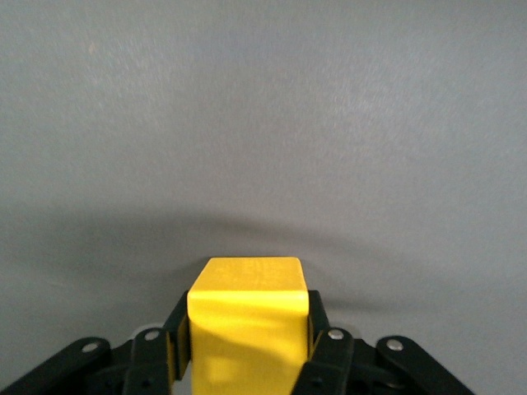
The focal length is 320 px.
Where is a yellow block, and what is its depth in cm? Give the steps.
Pixel: (248, 302)
Endpoints: (190, 326), (307, 326)
Size in pixels = 307 − 190 = 117 px
True size ≈ 4.8 cm
Depth = focal length × true size ÷ size in pixels = 320 × 4.8 ÷ 117 = 13.1 cm
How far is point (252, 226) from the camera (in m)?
0.182
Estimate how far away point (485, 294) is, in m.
0.189
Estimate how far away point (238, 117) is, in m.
0.177
